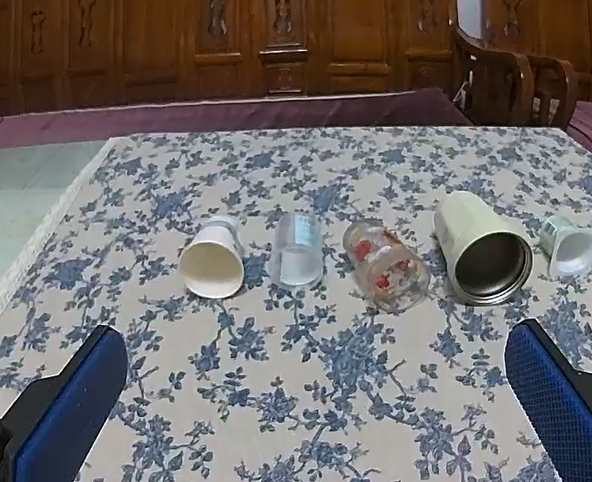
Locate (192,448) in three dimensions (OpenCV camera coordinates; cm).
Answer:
(-8.5, 17.1, 35.3)

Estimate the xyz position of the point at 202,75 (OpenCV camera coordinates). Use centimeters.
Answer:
(-32.0, -55.2, 149.5)

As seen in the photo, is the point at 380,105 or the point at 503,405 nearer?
the point at 503,405

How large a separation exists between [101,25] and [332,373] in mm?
1526

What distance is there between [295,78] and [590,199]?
1077 millimetres

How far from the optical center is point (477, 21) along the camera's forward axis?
1470 mm

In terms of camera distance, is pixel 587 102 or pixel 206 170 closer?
pixel 206 170

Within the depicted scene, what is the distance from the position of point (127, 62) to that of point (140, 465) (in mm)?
1470

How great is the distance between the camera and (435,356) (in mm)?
428

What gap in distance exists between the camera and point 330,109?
134.8 centimetres

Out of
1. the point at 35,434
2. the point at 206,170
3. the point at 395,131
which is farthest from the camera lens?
the point at 395,131

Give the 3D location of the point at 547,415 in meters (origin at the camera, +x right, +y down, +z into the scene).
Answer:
(0.055, 0.040, 0.089)

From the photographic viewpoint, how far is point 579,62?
4.700 ft

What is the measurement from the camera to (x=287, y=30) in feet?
4.743

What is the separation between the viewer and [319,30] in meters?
1.443

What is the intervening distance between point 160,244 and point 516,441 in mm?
473

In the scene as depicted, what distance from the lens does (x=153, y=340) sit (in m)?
0.455

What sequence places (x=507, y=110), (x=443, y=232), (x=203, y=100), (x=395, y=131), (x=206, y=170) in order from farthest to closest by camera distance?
(x=203, y=100)
(x=507, y=110)
(x=395, y=131)
(x=206, y=170)
(x=443, y=232)

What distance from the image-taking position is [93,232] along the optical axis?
0.625 metres

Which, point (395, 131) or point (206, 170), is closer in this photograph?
point (206, 170)

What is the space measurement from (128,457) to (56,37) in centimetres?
161.5

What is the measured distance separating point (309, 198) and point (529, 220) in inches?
12.80

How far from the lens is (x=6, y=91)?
1510mm
